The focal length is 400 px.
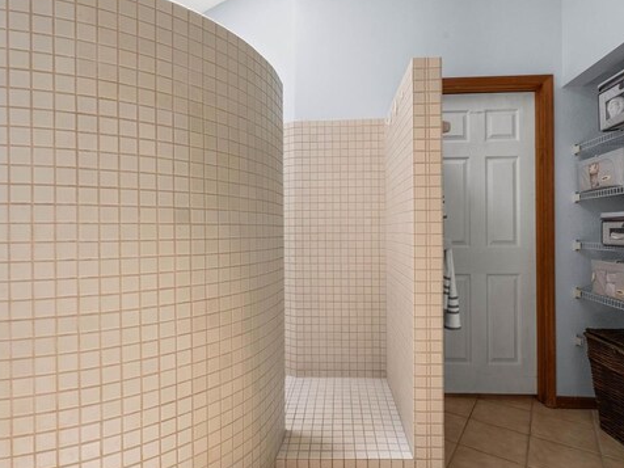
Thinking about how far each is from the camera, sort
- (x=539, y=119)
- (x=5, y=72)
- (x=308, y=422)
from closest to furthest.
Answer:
(x=5, y=72), (x=308, y=422), (x=539, y=119)

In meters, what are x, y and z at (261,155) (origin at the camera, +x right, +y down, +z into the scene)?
(-0.17, -0.27, 1.40)

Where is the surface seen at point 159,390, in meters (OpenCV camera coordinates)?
(-0.40, 0.41, 1.07)

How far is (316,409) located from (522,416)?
114 centimetres

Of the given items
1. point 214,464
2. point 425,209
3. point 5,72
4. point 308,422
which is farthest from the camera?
point 308,422

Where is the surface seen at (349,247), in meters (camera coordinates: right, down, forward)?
(0.22, 0.08, 2.31)

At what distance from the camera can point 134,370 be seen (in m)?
1.03

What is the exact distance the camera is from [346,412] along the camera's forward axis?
72.7 inches

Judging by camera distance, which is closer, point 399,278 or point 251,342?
point 251,342

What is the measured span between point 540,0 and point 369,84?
1.08m

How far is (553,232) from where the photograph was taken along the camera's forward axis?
2.21 m

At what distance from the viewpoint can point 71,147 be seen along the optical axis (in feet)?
3.19

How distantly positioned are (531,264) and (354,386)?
1257mm

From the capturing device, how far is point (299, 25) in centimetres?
241

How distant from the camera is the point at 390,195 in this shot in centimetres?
204

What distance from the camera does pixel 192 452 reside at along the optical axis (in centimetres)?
114

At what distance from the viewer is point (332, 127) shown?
232 cm

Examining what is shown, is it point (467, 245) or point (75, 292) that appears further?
point (467, 245)

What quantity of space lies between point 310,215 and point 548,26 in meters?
1.74

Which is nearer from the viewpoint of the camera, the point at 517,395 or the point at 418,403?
the point at 418,403

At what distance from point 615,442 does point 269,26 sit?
291 centimetres

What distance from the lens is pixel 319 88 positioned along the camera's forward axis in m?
2.41

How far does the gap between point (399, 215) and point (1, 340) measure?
4.56ft
